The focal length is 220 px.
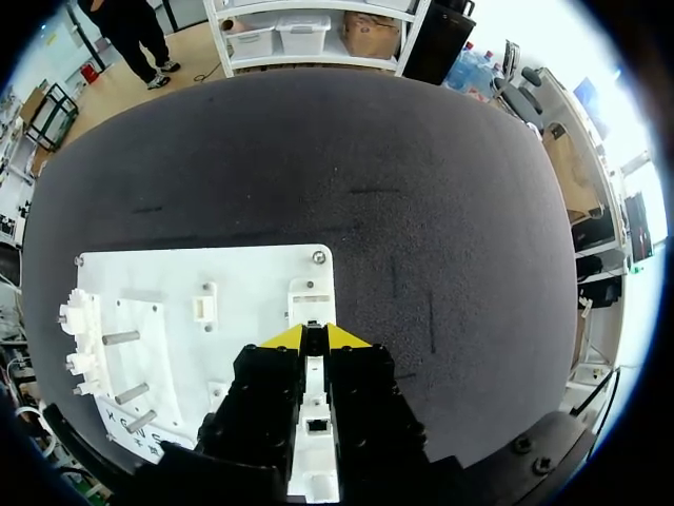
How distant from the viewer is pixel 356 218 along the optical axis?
0.18 m

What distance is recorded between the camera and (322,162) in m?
0.18

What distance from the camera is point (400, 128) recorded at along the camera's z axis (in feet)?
0.66

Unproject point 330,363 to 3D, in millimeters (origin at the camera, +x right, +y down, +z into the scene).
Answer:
(2, 46, 79)

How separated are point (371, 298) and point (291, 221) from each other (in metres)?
0.09

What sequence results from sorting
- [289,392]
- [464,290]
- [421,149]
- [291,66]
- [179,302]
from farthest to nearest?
[291,66] > [421,149] > [464,290] > [179,302] > [289,392]

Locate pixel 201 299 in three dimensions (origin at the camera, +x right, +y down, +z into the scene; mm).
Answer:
(-86, 37, 135)

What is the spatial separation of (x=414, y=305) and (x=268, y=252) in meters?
0.12

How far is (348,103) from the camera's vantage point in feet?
0.67

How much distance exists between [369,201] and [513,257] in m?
0.18

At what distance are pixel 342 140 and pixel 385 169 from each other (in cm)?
4.8

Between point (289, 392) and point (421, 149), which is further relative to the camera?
point (421, 149)

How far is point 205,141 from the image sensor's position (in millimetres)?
183

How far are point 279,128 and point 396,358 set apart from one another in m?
0.23

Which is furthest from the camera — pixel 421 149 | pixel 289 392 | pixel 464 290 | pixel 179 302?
pixel 421 149

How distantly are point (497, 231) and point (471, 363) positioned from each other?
0.14m

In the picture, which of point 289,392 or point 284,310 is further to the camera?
point 284,310

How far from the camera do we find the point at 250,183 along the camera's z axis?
0.18m

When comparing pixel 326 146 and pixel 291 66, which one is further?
pixel 291 66

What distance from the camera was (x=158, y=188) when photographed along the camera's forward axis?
17.0 centimetres

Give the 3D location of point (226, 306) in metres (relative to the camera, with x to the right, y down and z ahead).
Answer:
(-0.071, 0.044, 0.148)

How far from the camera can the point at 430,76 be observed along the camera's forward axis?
3.407ft

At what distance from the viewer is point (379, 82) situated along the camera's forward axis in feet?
0.71
